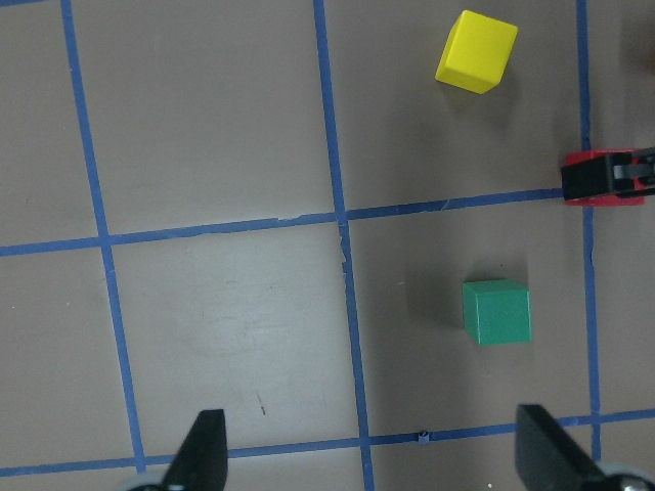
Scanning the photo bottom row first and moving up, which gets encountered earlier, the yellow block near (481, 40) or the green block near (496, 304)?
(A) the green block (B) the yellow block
(A)
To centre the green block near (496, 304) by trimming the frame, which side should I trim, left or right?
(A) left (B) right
(A)
